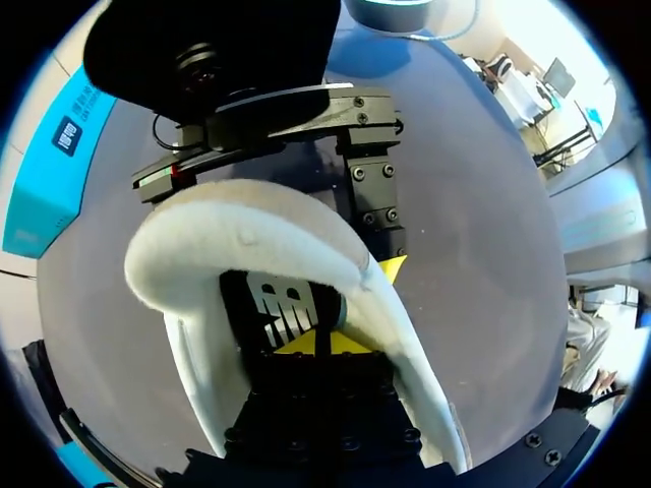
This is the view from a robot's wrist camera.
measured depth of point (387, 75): 7.0 in.
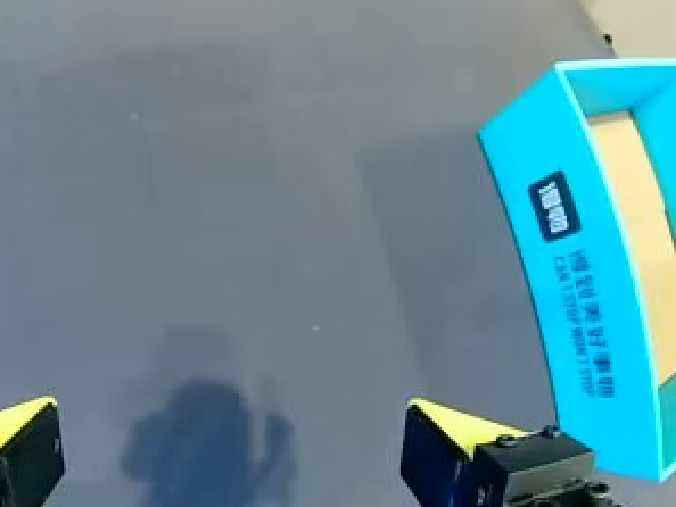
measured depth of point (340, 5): 18.7 in.
